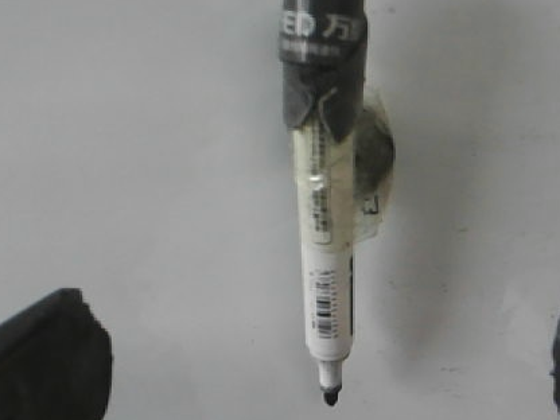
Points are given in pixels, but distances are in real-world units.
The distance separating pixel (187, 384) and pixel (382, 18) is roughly 0.145 meters.
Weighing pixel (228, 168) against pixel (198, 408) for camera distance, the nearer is pixel (228, 168).
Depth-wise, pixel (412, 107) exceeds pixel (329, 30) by 0.042 meters.
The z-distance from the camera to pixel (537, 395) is 0.221 meters.
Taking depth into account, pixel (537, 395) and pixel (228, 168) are 0.129 meters apart.
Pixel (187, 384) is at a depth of 0.242 meters.
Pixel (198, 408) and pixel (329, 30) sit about 0.157 meters from each other.
